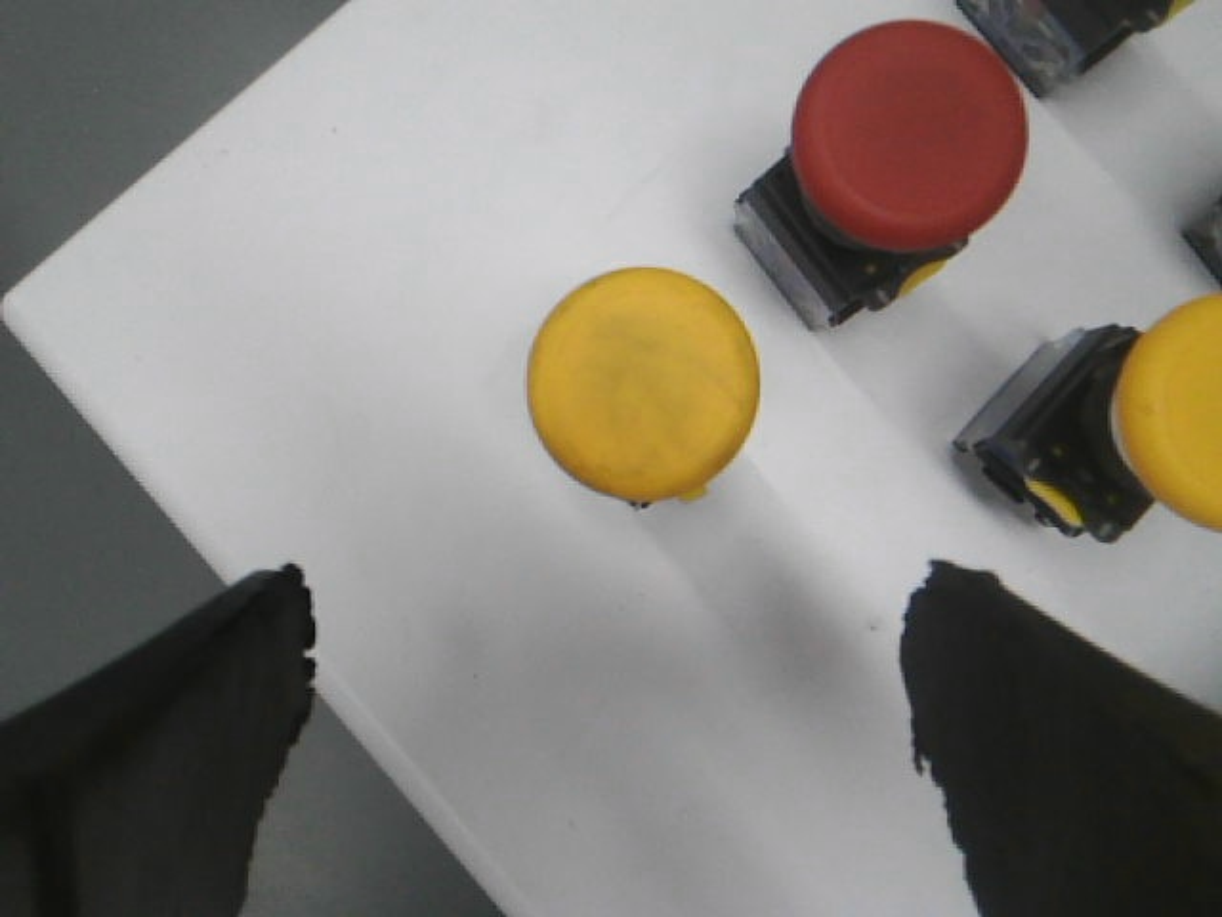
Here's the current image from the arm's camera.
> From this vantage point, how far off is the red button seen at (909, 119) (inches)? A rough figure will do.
6 in.
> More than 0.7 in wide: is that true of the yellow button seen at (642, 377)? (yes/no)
Yes.
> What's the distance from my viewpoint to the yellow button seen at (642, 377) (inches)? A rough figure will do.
6 in.
